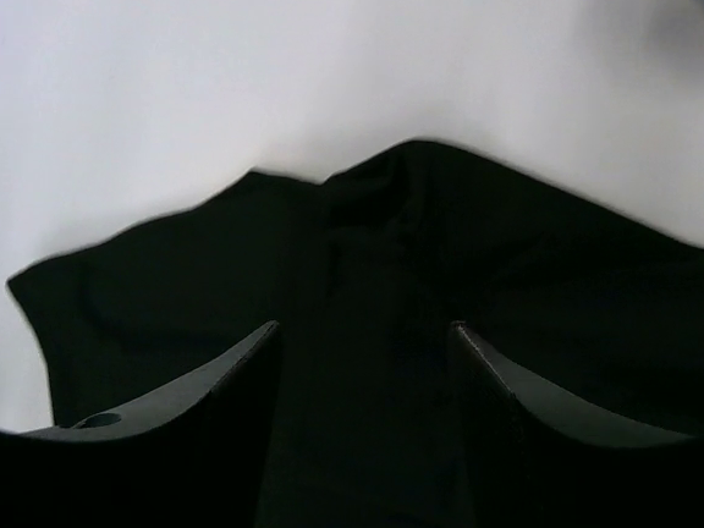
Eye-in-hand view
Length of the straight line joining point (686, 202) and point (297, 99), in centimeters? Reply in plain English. The distance separating point (686, 202) and point (297, 99) is roughly 22.9 centimetres.
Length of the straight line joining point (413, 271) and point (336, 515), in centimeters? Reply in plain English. The distance separating point (413, 271) and point (336, 515) is roughly 14.0 centimetres.
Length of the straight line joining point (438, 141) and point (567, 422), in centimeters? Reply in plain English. The distance separating point (438, 141) and point (567, 422) is roughly 22.4 centimetres.
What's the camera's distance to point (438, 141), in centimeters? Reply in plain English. The distance from the camera to point (438, 141) is 27.4 centimetres.
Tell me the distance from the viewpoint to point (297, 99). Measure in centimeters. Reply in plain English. Point (297, 99) appears at a camera distance of 30.8 centimetres.
